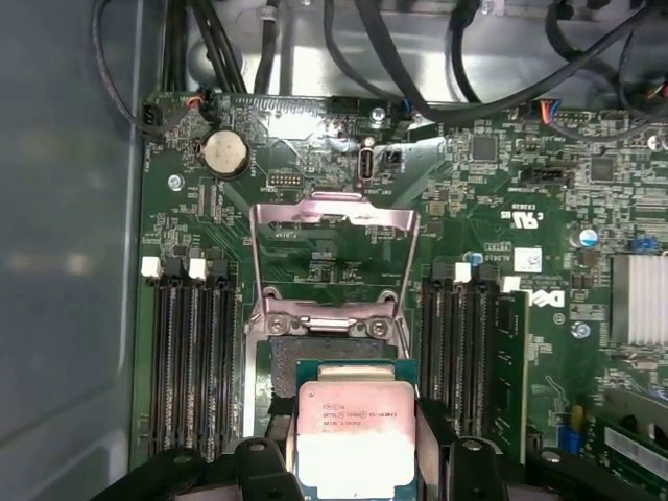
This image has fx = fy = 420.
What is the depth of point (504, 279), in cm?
17.7
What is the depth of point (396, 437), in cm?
14.9
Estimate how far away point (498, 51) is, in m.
0.214
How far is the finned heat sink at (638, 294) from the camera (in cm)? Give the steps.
Real size ≈ 4.1 cm
Edges: (638, 255), (638, 344)
Size in the image = 344 - 255 = 89 px
Depth = focal length · real size / size in the image = 420 · 4.1 / 89 = 19.3 cm
